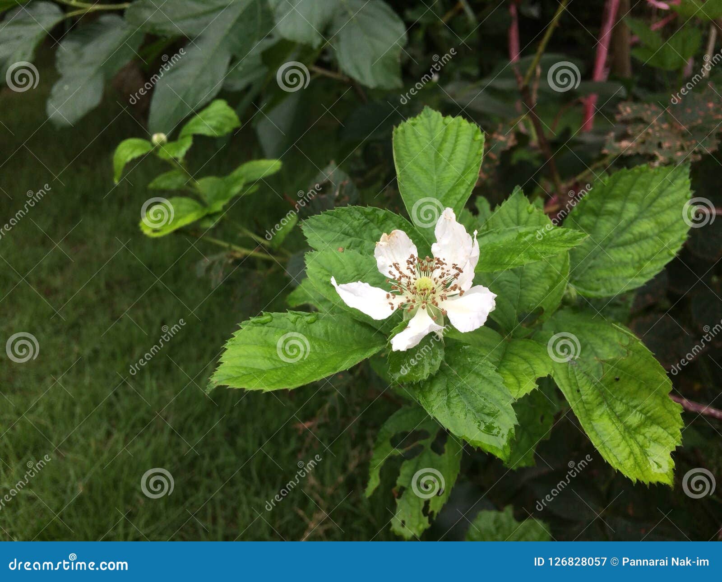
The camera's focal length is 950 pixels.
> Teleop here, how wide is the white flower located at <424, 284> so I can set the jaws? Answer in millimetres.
39 millimetres
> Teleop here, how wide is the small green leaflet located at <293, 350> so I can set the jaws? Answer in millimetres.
21 millimetres
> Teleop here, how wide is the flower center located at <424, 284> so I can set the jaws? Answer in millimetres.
20 millimetres
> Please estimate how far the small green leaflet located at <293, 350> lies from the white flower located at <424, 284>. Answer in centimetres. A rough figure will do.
4 centimetres
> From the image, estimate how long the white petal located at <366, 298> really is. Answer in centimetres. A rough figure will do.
2 centimetres
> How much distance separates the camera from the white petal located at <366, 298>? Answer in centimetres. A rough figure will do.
28 centimetres
